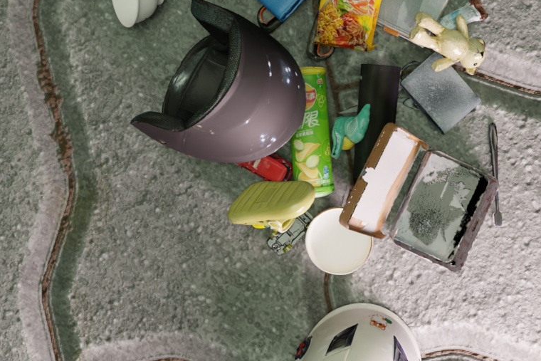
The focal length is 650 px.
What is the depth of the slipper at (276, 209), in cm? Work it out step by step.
Edges: (237, 197), (307, 209)
Actual size parallel to the image plane ≈ 11.9 cm
Size in the image = √((307 - 237)² + (209 - 197)²) = 71 px
Distance from the camera = focal length · actual size / size in the image = 650 · 11.9 / 71 = 108.9 cm
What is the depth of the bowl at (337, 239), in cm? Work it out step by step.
Edges: (312, 220), (361, 266)
Actual size parallel to the image plane ≈ 11.6 cm
Size in the image = √((361 - 312)² + (266 - 220)²) = 67 px
Distance from the camera = focal length · actual size / size in the image = 650 · 11.6 / 67 = 112.5 cm
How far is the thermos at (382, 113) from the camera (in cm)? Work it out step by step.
Edges: (367, 64), (356, 180)
Actual size parallel to the image plane ≈ 19.7 cm
Size in the image = √((367 - 356)² + (180 - 64)²) = 117 px
Distance from the camera = focal length · actual size / size in the image = 650 · 19.7 / 117 = 109.4 cm
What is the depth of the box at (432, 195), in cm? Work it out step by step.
Edges: (338, 217), (500, 217)
Actual size parallel to the image plane ≈ 26.6 cm
Size in the image = 500 - 338 = 162 px
Distance from the camera = focal length · actual size / size in the image = 650 · 26.6 / 162 = 106.7 cm
